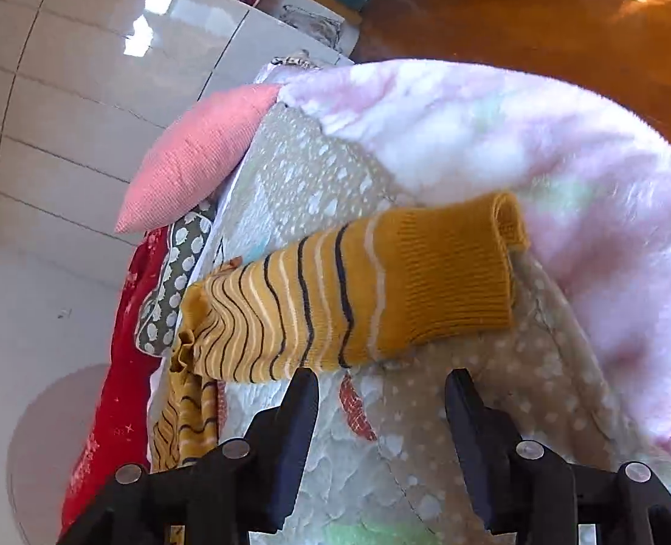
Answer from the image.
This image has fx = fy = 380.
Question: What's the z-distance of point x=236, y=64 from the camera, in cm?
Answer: 190.2

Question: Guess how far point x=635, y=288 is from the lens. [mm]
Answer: 83

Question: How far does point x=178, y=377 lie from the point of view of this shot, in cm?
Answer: 40.4

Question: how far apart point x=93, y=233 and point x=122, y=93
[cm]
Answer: 99.4

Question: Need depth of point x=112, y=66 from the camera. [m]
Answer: 1.678

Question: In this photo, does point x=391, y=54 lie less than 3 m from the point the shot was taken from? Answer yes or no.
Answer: Yes

